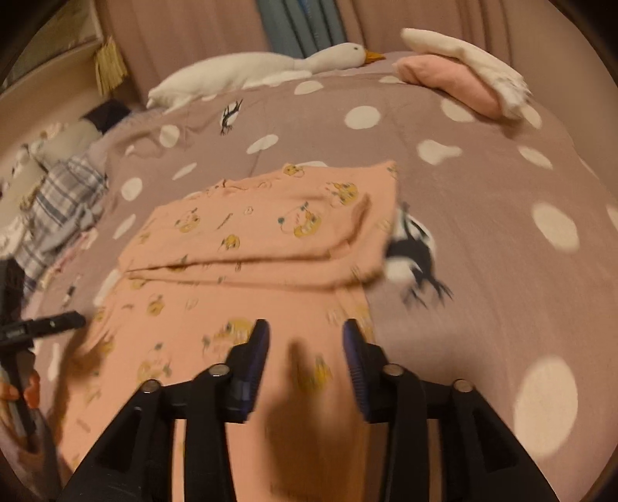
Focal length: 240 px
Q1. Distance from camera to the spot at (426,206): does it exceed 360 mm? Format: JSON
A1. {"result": false}

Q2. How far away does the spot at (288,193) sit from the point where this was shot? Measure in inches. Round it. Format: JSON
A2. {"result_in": 11}

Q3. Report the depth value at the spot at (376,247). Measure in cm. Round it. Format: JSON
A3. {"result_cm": 18}

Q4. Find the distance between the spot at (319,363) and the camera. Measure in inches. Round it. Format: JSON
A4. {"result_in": 5}

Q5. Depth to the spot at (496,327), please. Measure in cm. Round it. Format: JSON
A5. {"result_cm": 12}

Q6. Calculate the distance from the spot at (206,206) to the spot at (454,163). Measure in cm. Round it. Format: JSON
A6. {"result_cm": 34}

